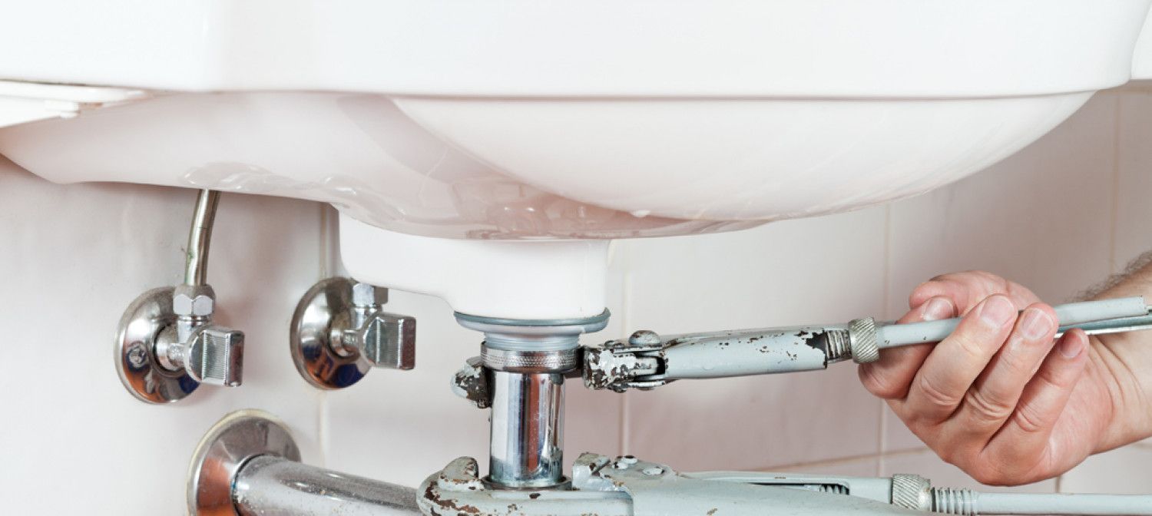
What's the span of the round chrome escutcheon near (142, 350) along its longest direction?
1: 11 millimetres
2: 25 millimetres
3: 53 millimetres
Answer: 3: 53 millimetres
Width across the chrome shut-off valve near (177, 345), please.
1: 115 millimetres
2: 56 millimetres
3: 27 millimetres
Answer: 2: 56 millimetres
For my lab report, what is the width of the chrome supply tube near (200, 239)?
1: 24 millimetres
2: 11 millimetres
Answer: 2: 11 millimetres
